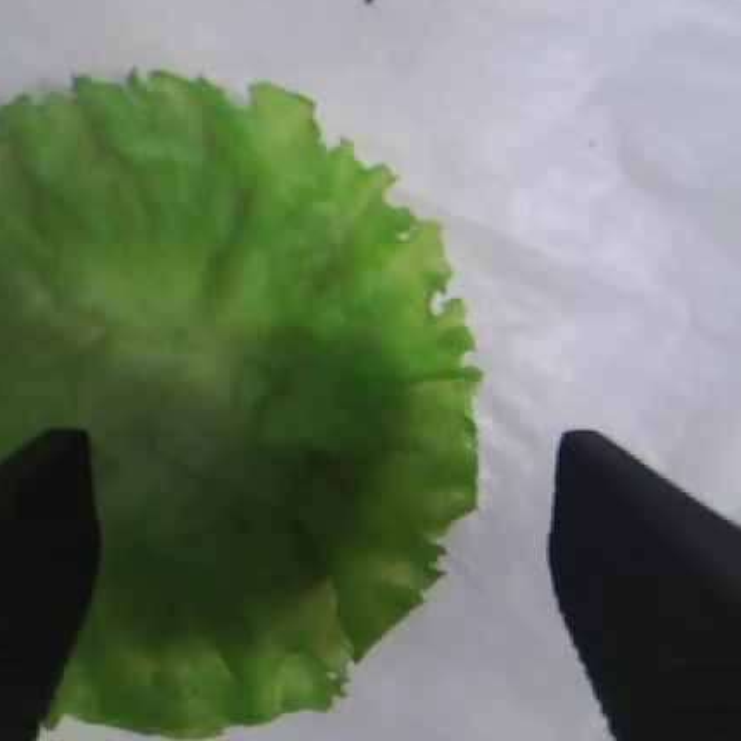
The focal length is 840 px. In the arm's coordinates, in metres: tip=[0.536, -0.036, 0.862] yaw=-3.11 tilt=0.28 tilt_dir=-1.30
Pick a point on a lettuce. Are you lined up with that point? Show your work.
Lettuce: pixel (145, 389)
Going straight down, the gripper lands at: (337, 430)
Error right in the picture ~ -0.033 m
Error up in the picture ~ 0.006 m
Picture right, in the arm's axes = (cos(yaw), sin(yaw)) = (cos(-3.11), sin(-3.11)) = (-1.000, -0.032)
Picture up, in the arm's axes = (-sin(yaw), cos(yaw)) = (0.032, -1.000)
Move = error right * picture right + error up * picture up = -0.033 * (-1.000, -0.032) + 0.006 * (0.032, -1.000) = (0.033, -0.005) m
New position = tip + move = (0.536, -0.036) + (0.033, -0.005) = (0.569, -0.041) m
Distance to move = sqrt(0.033**2 + (-0.005)**2) = 0.033 m
Lined up (within 0.02 m)? 0.033 >= 0.02, so no
